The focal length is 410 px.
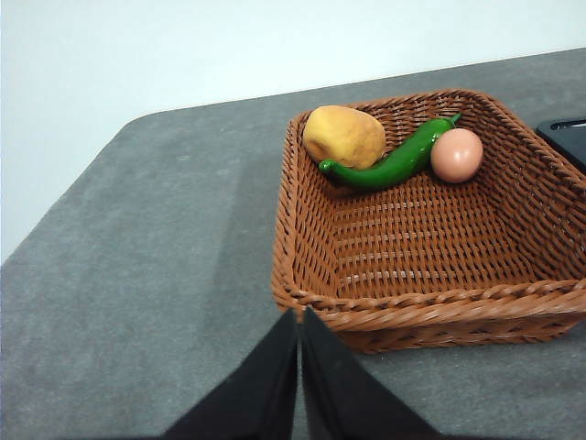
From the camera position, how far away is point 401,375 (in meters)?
0.235

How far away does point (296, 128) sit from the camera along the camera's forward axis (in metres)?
0.398

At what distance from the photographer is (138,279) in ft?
1.129

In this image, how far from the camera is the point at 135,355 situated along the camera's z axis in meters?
0.277

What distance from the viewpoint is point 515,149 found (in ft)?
1.061

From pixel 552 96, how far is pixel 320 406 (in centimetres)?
58.6

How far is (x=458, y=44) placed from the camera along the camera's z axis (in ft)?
2.255

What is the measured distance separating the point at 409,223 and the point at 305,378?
249mm

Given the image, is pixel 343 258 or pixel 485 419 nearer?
pixel 485 419

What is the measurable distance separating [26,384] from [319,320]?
0.252 m

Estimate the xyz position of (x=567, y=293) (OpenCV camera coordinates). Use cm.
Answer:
(12.1, 3.3, 18.9)

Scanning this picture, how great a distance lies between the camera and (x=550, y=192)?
274mm

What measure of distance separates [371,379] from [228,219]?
13.05 inches

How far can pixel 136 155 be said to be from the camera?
1.891 feet

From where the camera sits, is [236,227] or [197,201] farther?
[197,201]

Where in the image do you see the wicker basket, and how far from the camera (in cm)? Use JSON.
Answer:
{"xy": [302, 285], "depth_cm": 23.3}

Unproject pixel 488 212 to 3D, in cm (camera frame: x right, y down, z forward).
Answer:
(15.1, -0.7, 33.4)

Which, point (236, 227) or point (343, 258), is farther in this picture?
point (236, 227)
